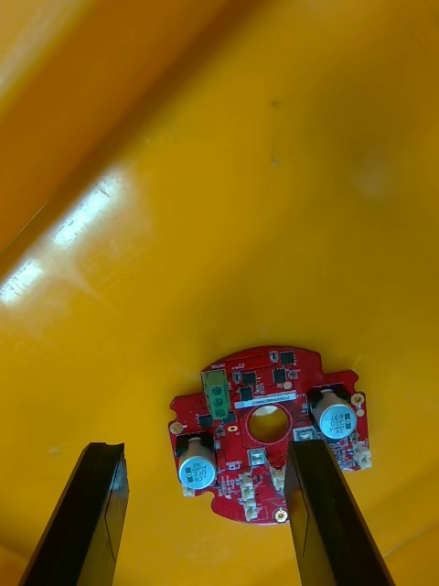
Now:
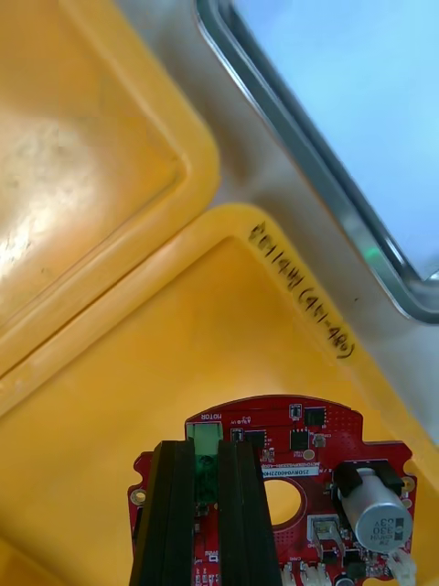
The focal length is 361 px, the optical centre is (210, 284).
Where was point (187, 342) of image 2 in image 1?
[265, 168]
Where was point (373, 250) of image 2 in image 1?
out of view
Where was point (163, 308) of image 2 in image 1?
[219, 95]
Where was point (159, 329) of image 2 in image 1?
[214, 141]
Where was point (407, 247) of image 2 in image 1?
out of view
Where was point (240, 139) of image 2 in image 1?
out of view
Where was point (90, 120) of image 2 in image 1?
out of view
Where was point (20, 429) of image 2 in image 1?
out of view
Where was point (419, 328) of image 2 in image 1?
out of view
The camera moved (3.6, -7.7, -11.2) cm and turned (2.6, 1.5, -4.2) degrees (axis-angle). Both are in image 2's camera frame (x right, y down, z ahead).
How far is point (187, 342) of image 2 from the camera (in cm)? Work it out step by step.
Same point in image 1: (265, 168)
Lens distortion: small
Without the rotation = (265, 168) rotated by (-2.6, -1.5, 4.2) degrees = (262, 190)
Parallax in y = 190 - 342 = -152 px
Pixels from centre = 190 - 284 = -94 px
Depth = (focal length * move down - pixels from centre * move ahead) / parallax = (361 * (-7.7) - (-94) * (-11.2)) / (-152) = (-2779.7 - 1052.8) / (-152) = -3832.5 / (-152) = 25.2 cm
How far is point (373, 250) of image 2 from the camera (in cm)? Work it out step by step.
Same point in image 1: out of view, so can't triangulate
Estimated depth ≈ 20.9 cm
